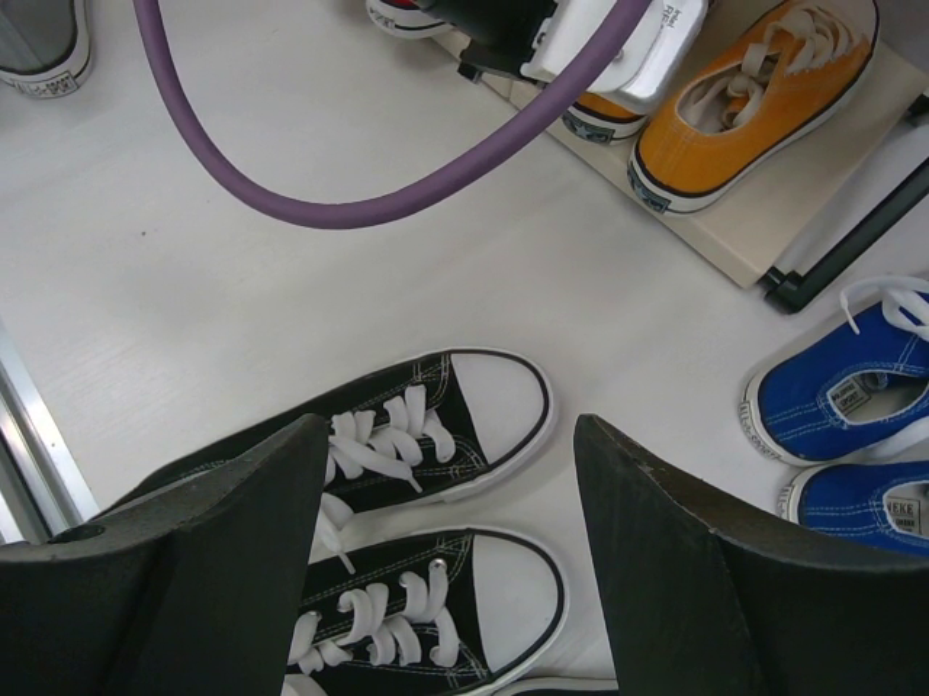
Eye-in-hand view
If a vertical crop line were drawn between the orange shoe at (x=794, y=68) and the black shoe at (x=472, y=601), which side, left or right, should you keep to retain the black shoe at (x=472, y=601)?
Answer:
left
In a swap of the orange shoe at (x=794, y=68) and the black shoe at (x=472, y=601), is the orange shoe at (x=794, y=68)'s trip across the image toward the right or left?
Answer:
left
